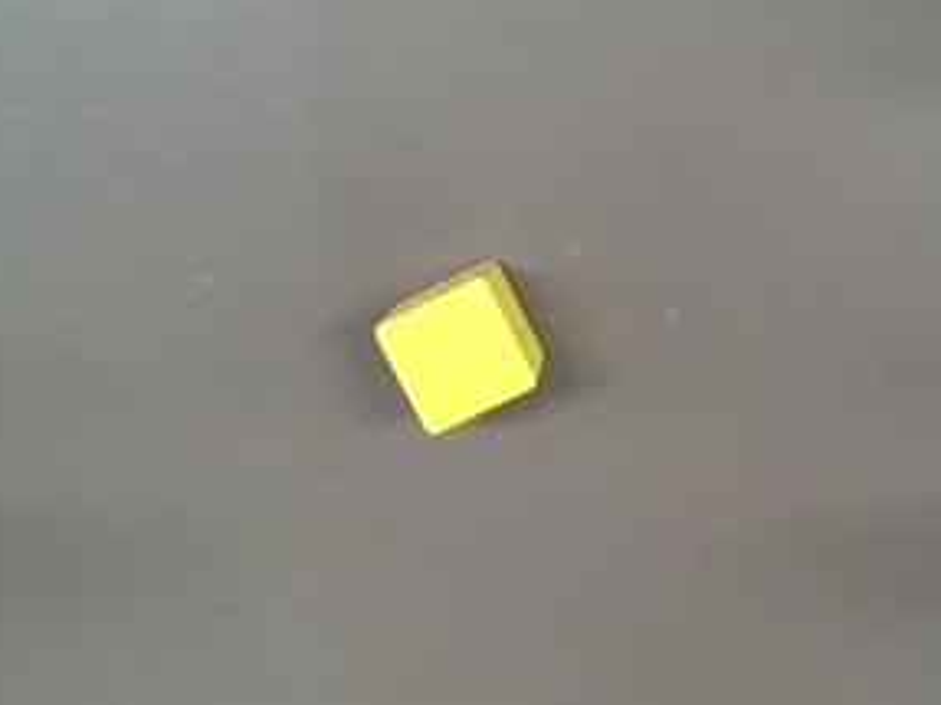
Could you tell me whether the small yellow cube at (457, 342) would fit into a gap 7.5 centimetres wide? yes
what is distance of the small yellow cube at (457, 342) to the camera 494 millimetres
